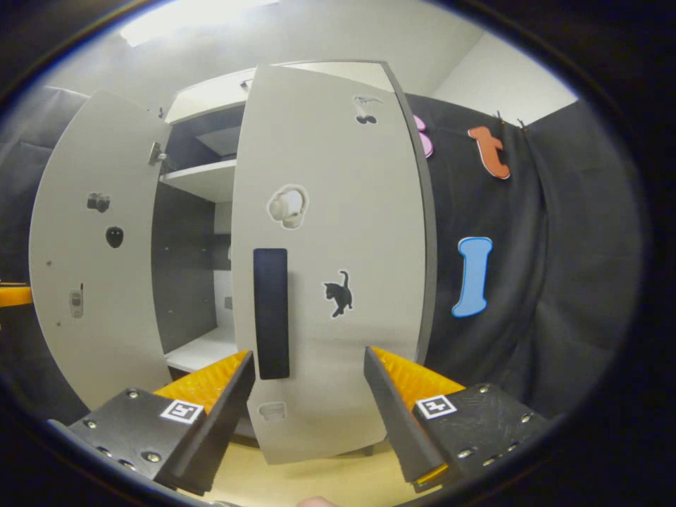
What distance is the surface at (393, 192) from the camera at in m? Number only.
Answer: 0.293
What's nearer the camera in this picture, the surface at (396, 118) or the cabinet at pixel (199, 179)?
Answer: surface at (396, 118)
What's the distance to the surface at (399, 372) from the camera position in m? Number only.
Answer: 0.112
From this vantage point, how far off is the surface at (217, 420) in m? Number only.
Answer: 0.060
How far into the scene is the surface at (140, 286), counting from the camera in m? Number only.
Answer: 0.290
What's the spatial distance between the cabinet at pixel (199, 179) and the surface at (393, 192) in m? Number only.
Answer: 0.393
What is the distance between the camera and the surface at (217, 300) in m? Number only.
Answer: 0.627
